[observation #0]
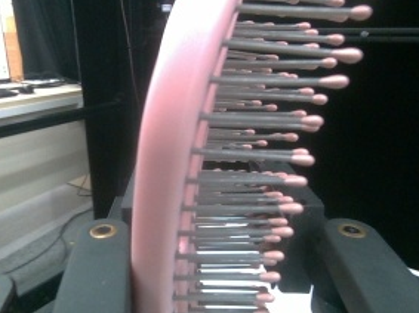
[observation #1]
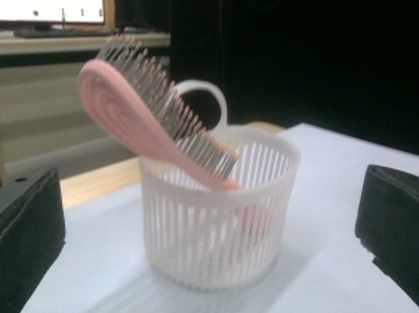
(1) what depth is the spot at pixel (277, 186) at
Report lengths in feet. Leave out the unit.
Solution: 0.7
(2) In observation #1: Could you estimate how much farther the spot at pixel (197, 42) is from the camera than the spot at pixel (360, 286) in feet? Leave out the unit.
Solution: 3.7
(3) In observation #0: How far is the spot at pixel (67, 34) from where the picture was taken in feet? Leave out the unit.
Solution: 6.2
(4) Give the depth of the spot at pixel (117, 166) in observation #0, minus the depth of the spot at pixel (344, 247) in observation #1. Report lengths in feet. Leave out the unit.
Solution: 3.7
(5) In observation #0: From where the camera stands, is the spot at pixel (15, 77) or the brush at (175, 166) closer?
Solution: brush at (175, 166)
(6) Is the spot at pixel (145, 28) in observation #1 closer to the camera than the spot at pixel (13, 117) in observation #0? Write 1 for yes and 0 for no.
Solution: 0
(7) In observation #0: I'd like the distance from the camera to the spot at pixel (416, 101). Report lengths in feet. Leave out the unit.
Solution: 3.4
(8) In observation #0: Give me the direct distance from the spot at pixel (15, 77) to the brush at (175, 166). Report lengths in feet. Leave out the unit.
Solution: 6.4
